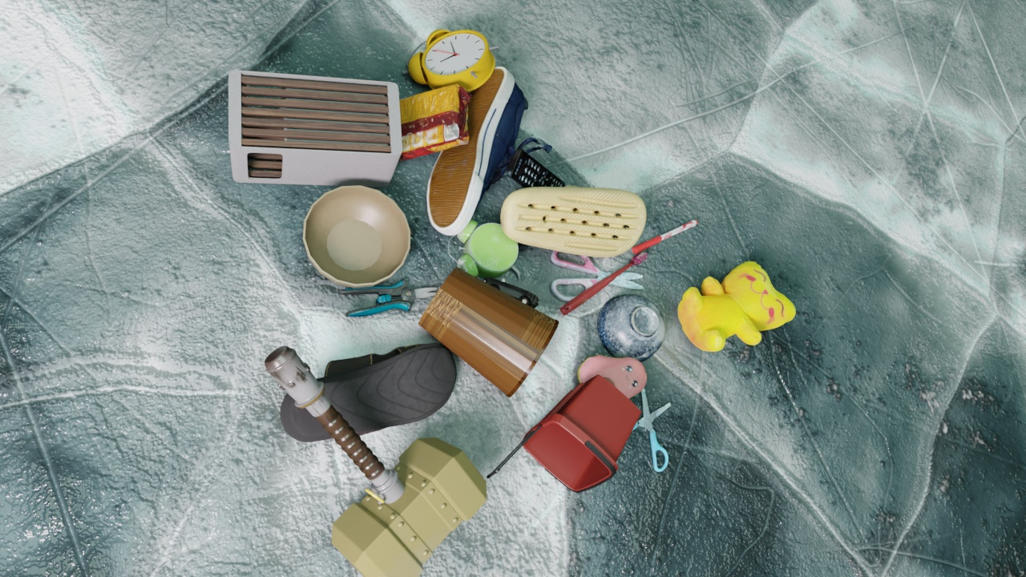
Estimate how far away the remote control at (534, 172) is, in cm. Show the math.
Opposite edges: (517, 150), (564, 187)
Actual size parallel to the image plane ≈ 9.4 cm
Apparent size = sqrt((564 - 517)^2 + (187 - 150)^2) = 60 px
Focal length ≈ 740 px
Distance = focal length * actual size / apparent size = 740 * 9.4 / 60 = 115.9 cm
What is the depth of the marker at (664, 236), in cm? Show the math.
Opposite edges: (631, 252), (697, 220)
Actual size parallel to the image plane ≈ 12.6 cm
Apparent size = sqrt((697 - 631)^2 + (252 - 220)^2) = 73 px
Distance = focal length * actual size / apparent size = 740 * 12.6 / 73 = 127.7 cm
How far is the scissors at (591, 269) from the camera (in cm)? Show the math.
Opposite edges: (550, 287), (643, 287)
Actual size parallel to the image plane ≈ 15.2 cm
Apparent size = 643 - 550 = 93 px
Distance = focal length * actual size / apparent size = 740 * 15.2 / 93 = 120.9 cm
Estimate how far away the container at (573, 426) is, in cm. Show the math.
Opposite edges: (490, 476), (598, 376)
Actual size parallel to the image plane ≈ 20.8 cm
Apparent size = sqrt((598 - 490)^2 + (476 - 376)^2) = 147 px
Distance = focal length * actual size / apparent size = 740 * 20.8 / 147 = 104.7 cm
